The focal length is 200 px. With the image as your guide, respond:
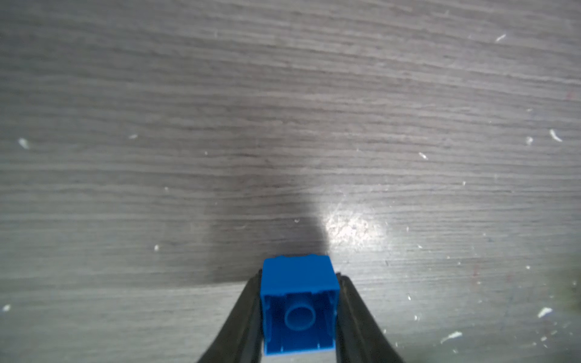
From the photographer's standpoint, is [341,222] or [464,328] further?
[464,328]

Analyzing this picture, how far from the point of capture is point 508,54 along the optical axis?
90 mm

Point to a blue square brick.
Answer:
(298, 309)

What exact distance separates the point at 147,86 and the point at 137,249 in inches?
2.50

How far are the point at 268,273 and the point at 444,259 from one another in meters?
0.101

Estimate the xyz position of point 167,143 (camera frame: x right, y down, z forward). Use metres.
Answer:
(-0.049, -0.011, 0.078)

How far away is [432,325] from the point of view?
130 mm

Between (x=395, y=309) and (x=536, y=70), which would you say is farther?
(x=395, y=309)

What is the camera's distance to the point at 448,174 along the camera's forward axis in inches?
4.00

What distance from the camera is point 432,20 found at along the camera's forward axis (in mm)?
81

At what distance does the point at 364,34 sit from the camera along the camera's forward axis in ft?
0.258

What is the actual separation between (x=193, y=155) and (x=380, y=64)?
0.082m

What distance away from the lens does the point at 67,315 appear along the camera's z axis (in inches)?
3.54

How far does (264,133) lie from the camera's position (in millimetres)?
82

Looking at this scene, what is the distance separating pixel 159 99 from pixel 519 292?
230mm

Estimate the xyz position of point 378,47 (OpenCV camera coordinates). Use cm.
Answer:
(3.3, -4.7, 8.1)

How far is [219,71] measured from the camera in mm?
74

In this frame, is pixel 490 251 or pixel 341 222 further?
pixel 490 251
